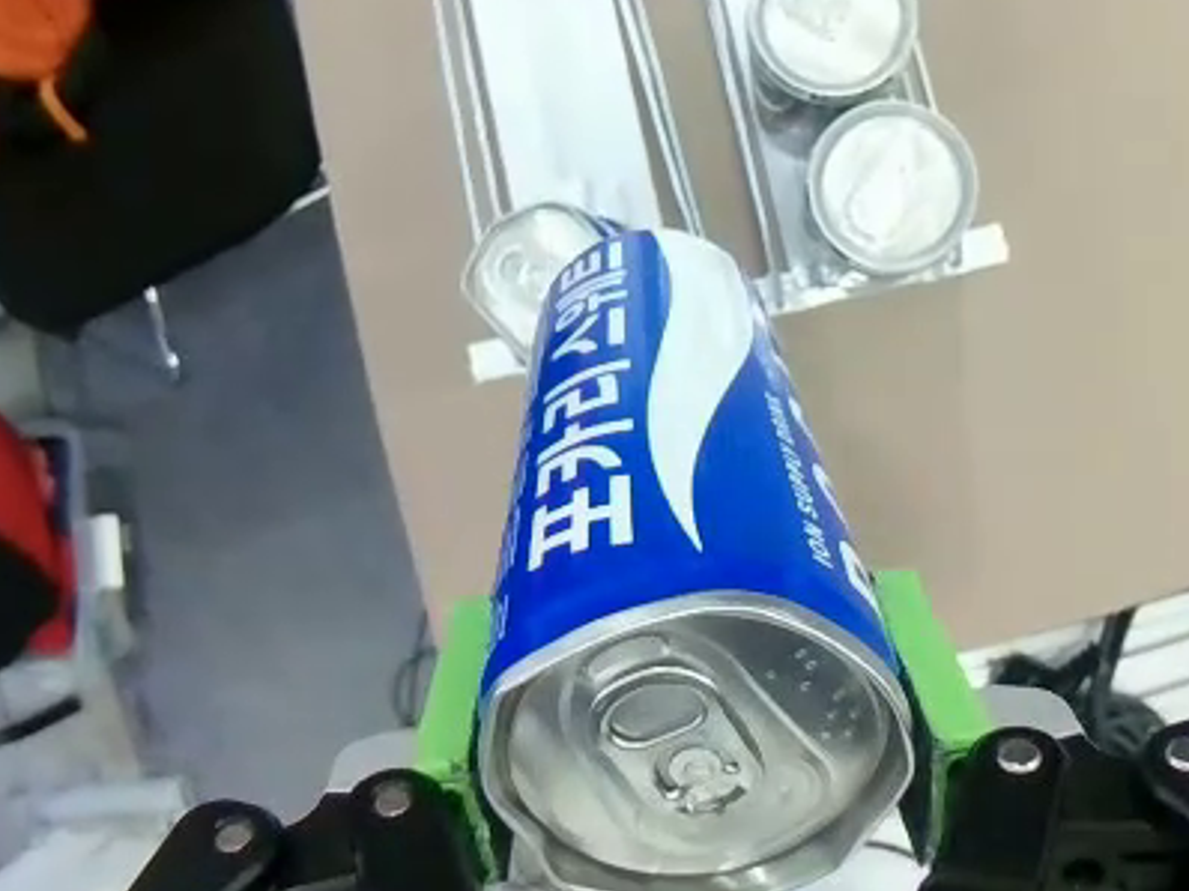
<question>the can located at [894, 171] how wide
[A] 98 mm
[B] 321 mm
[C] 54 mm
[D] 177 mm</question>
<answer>[C]</answer>
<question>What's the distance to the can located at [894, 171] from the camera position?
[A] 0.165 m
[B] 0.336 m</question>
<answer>[B]</answer>
